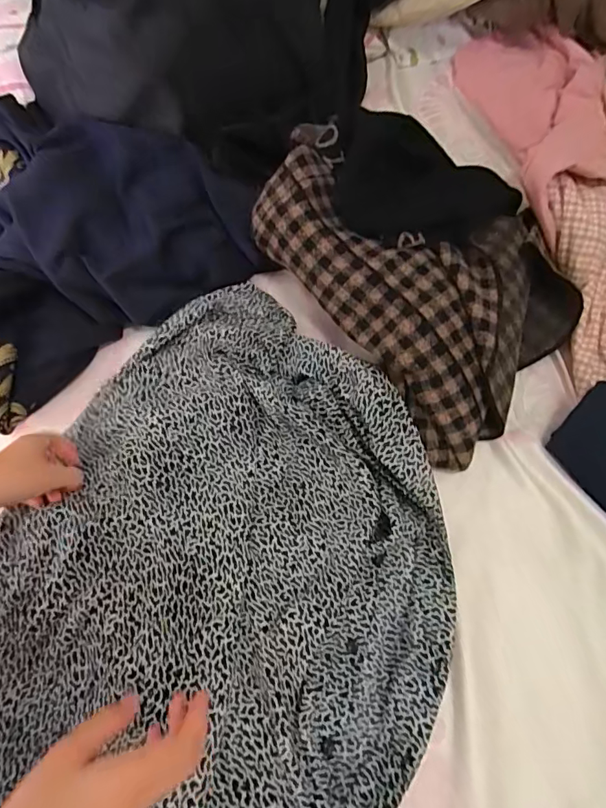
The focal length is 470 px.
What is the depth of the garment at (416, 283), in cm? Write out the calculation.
Opposite edges: (292, 130), (510, 407)
Physical size ≈ 40.8 cm
Apparent size = √((510 - 292)² + (407 - 130)²) = 352 px
Depth = focal length × physical size / apparent size = 470 × 40.8 / 352 = 54.5 cm
